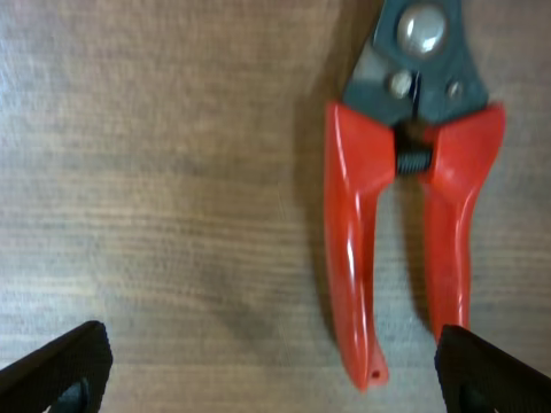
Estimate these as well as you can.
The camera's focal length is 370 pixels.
Question: With a left-right mirroring error, which side of the gripper would the red handle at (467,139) show up on in the camera image, right or left?
(A) right
(B) left
Answer: B

Question: Looking at this photo directly, which side of the picture is the red handle on, left or right?
(A) right
(B) left
Answer: A

